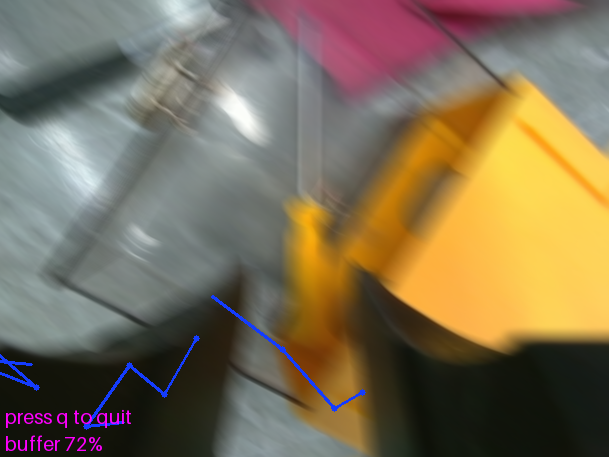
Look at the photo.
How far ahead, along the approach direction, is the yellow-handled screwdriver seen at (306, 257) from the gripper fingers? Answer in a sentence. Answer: It's 2.5 cm.
